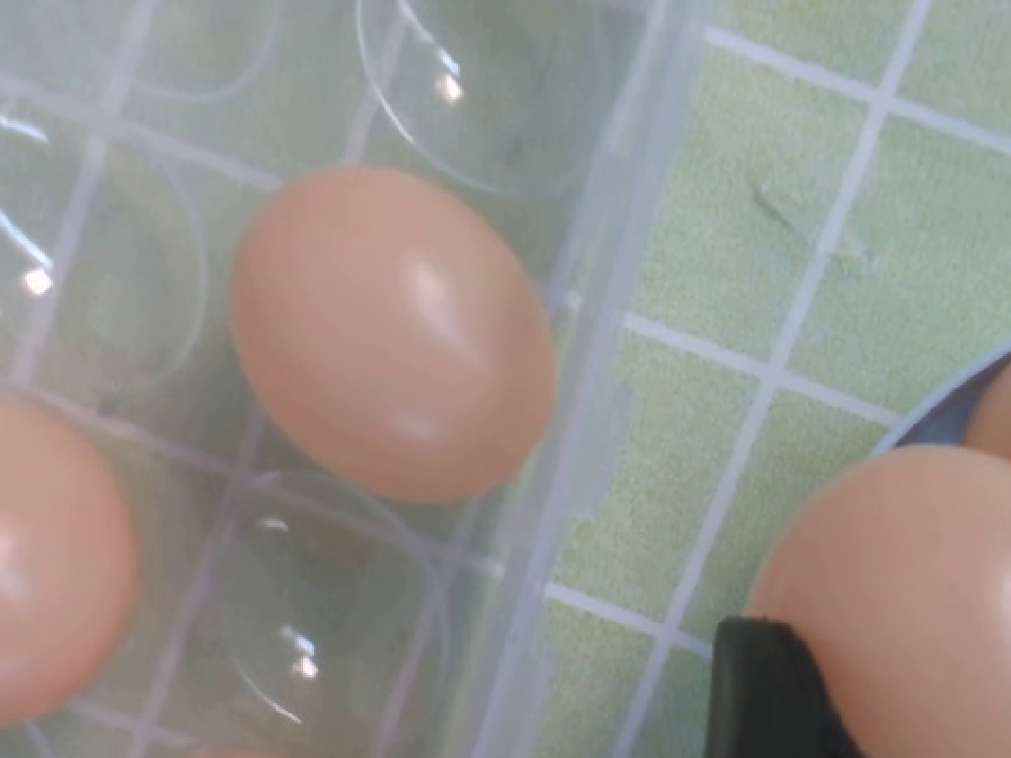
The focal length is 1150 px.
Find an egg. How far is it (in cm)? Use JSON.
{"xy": [394, 342], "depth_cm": 15.1}
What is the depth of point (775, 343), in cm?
19.2
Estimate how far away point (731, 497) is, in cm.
19.5
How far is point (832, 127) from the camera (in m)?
0.188
